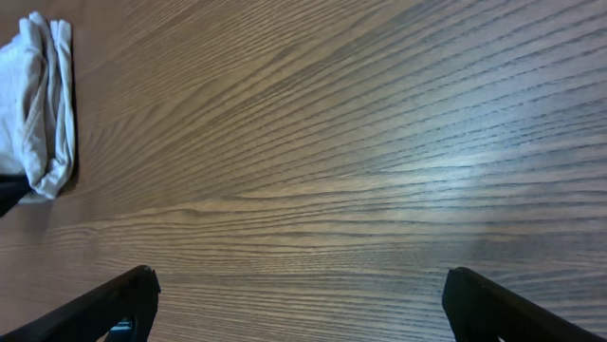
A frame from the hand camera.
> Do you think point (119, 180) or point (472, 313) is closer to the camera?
Point (472, 313) is in front.
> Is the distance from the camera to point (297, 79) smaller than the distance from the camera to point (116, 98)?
yes
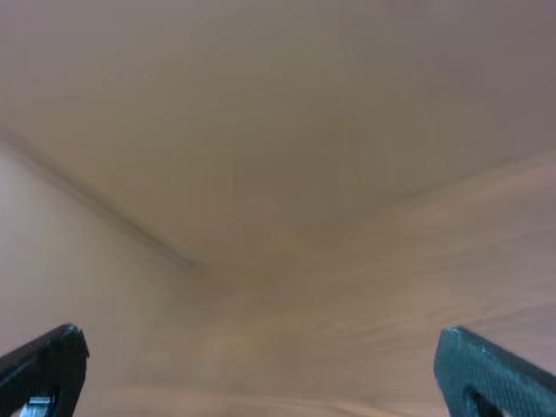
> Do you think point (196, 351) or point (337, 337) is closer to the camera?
Point (337, 337) is in front.
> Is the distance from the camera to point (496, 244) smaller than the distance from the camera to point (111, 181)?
yes
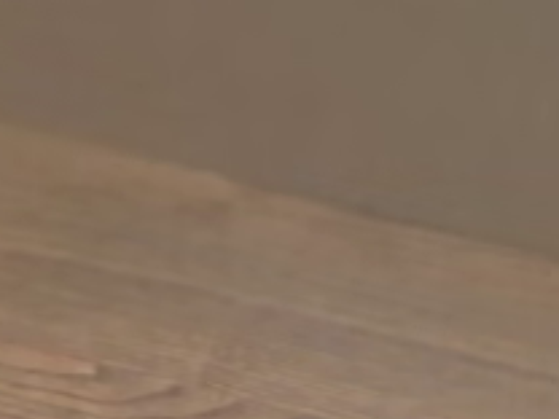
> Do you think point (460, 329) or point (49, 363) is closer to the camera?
Point (49, 363) is in front.
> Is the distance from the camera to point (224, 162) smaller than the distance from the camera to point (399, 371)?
no
